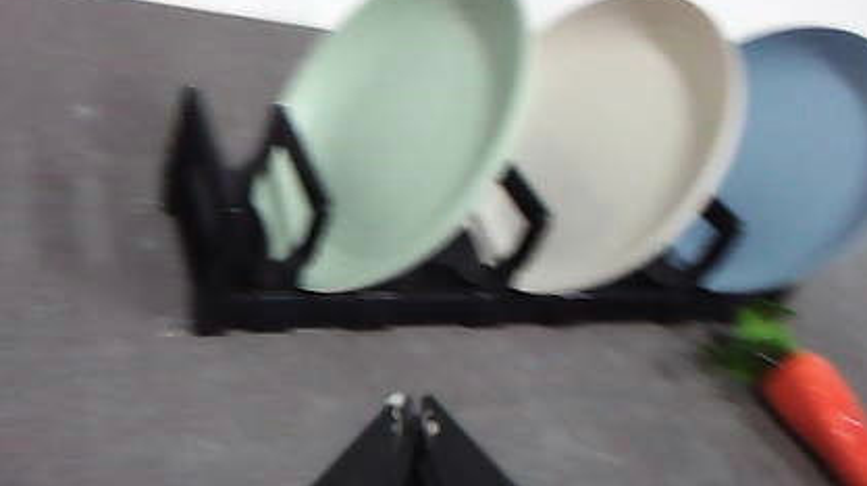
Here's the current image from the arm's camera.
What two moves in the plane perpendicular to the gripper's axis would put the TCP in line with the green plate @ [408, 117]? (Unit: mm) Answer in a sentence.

You'd move 2 millimeters to the left and 52 millimeters down.

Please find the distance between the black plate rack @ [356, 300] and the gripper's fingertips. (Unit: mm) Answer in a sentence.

That's about 373 millimeters.

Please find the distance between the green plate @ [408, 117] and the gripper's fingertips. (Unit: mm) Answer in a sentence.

That's about 415 millimeters.

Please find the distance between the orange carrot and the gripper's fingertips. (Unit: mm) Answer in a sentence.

That's about 450 millimeters.

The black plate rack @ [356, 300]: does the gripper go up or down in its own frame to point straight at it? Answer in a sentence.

The gripper should go down.

